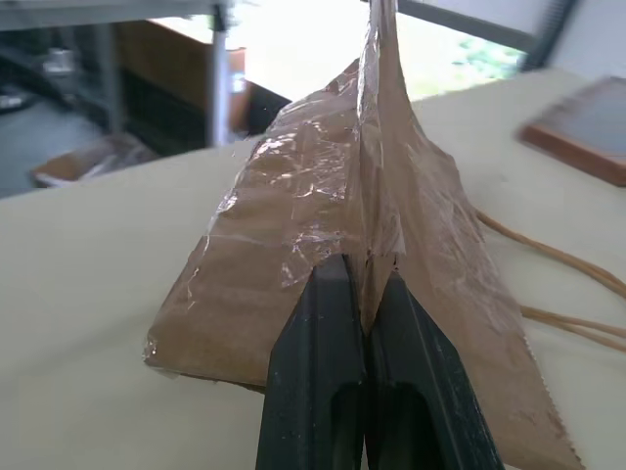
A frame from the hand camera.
Please report the distance between the lens and the spot at [326, 336].
(a) 0.13 metres (b) 0.07 metres
(b)
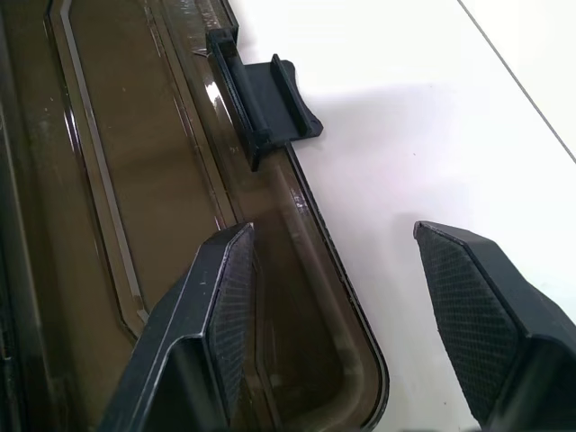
Please report the distance between the lens and the lid at [117, 181].
(a) 0.11 metres (b) 1.08 metres (c) 0.23 metres (d) 0.50 metres
(a)
